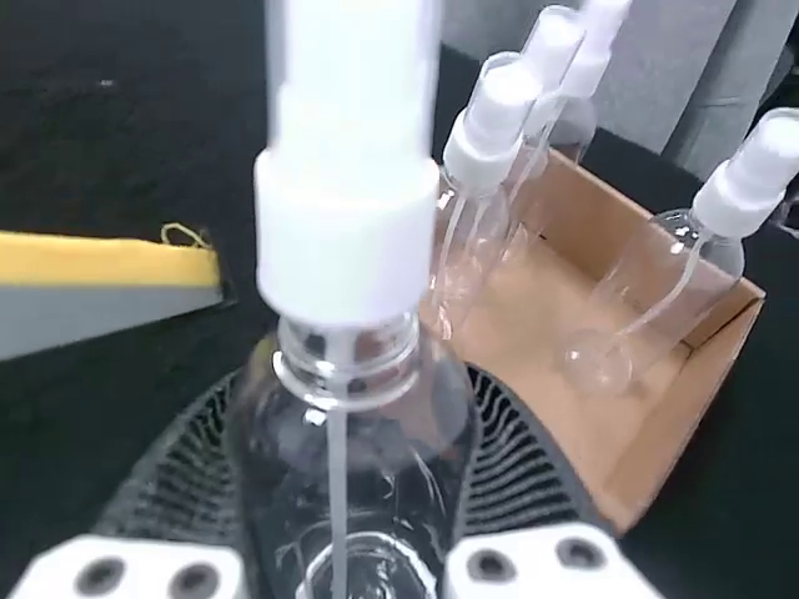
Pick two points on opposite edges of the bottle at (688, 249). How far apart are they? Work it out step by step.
Real span ≈ 4.0 cm
Edge pixels: (655, 216), (728, 290)
Apparent span = √((728 - 655)² + (290 - 216)²) = 104 px
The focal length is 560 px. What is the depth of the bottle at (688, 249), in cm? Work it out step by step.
Distance = focal length · real span / apparent span = 560 · 4.0 / 104 = 21.5 cm
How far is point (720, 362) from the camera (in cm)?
24.7
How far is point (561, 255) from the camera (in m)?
0.326
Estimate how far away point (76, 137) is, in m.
0.336
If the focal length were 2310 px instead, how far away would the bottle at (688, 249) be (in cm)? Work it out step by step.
Distance = focal length · real span / apparent span = 2310 · 4.0 / 104 = 88.8 cm
